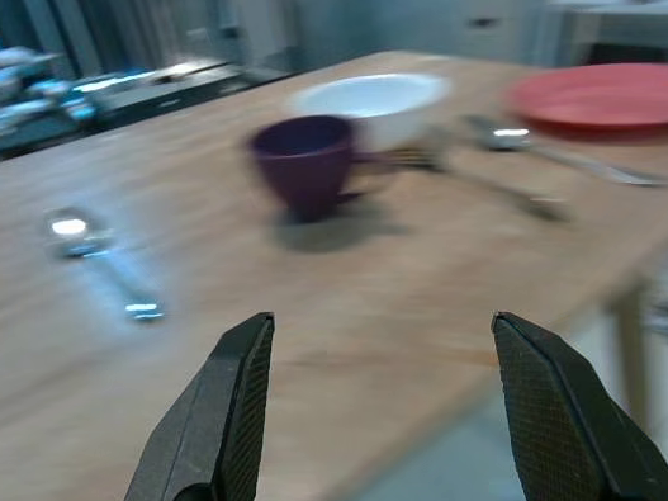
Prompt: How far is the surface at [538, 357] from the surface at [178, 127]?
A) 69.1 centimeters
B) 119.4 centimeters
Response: A

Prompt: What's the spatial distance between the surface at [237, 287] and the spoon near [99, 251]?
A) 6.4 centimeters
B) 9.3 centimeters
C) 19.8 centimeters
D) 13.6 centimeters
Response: D

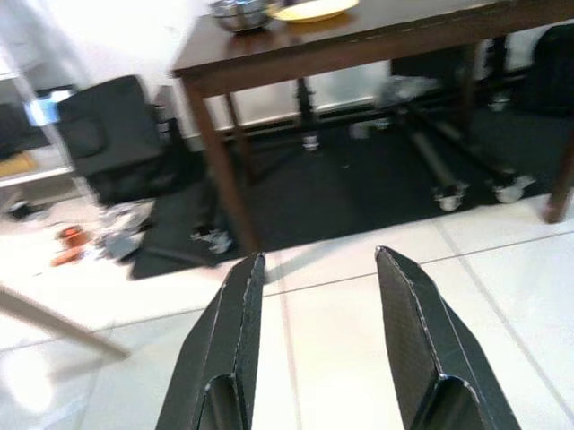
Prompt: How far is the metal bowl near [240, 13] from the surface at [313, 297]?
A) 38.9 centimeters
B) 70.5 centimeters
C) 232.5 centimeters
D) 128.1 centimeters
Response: B

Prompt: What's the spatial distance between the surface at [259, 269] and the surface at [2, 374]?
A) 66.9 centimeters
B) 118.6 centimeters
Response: B

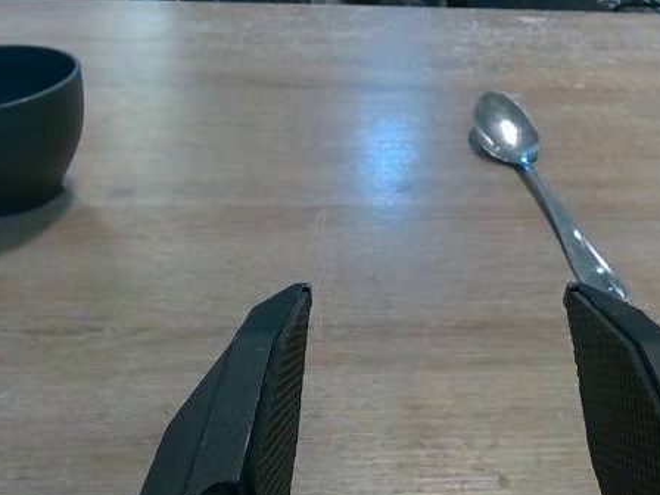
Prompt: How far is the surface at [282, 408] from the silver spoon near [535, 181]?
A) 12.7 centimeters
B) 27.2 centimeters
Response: B

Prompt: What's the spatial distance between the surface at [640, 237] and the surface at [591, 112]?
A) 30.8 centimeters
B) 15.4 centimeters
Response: B

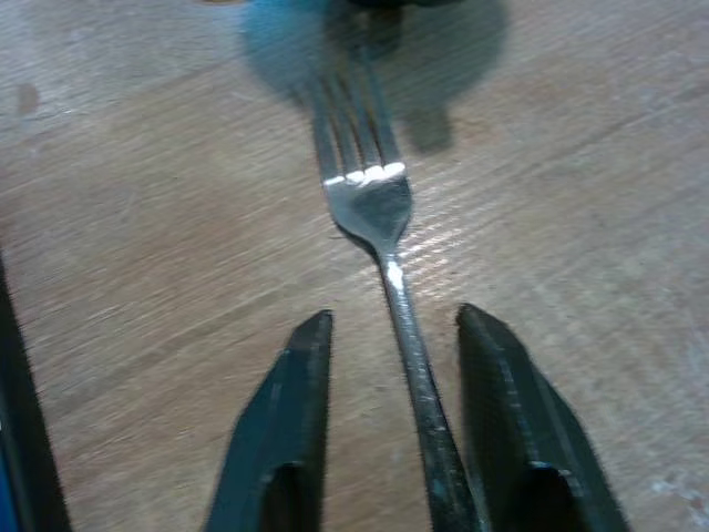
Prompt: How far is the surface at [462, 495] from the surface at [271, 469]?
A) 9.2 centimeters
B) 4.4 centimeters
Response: B

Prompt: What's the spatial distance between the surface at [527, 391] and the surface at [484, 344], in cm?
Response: 1.3 centimeters

